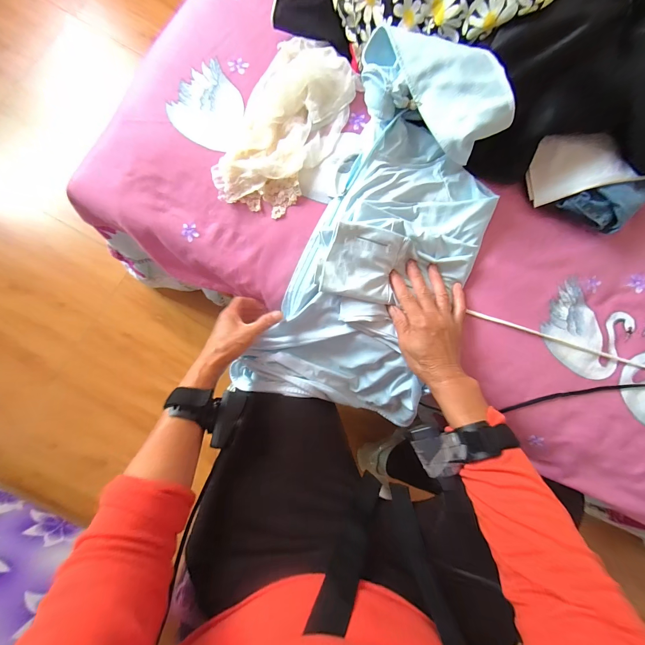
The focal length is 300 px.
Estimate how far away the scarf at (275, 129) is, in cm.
41.3
